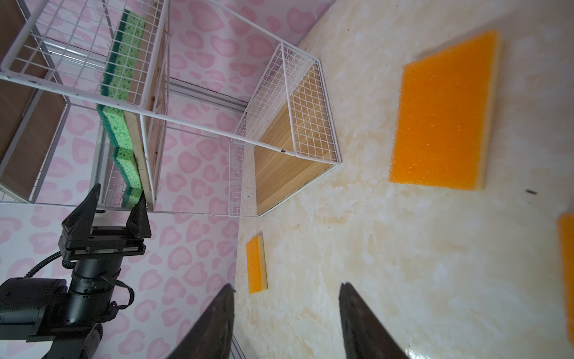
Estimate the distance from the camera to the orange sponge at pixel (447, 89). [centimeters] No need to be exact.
17

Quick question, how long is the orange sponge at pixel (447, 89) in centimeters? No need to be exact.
11

